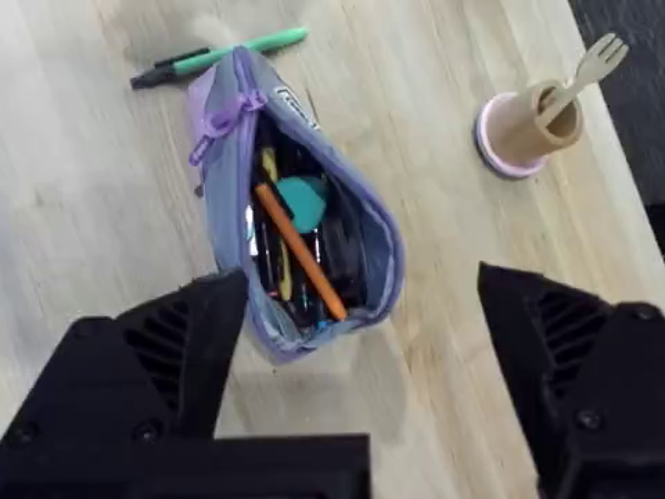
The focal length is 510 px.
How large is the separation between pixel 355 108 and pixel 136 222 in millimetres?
199

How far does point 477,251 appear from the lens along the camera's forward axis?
17.71 inches

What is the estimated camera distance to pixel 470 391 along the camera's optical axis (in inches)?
16.98

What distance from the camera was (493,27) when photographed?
1.598ft

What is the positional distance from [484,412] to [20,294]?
0.364 m

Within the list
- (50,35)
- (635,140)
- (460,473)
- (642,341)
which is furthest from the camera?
(635,140)

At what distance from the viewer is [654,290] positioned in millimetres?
507

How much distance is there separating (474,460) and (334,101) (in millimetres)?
326

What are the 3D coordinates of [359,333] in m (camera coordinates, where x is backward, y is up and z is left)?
(-0.409, -0.068, -0.022)

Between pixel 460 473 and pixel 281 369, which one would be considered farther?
pixel 460 473

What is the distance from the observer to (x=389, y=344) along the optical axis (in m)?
0.415

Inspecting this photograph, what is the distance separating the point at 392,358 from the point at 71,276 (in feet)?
0.803

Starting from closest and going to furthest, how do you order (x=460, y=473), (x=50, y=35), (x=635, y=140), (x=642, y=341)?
(x=642, y=341) < (x=50, y=35) < (x=460, y=473) < (x=635, y=140)

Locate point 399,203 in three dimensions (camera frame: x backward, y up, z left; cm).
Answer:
(-43.4, 4.0, -5.8)

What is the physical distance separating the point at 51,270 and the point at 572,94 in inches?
16.49

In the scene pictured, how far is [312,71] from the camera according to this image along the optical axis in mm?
424

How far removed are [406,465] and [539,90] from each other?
1.059 ft

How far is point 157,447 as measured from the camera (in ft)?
0.348

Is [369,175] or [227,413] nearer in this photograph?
[227,413]

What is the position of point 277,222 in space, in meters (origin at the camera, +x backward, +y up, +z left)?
(-0.356, 0.019, 0.038)

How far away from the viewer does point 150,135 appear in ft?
1.249

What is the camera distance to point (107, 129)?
0.373m
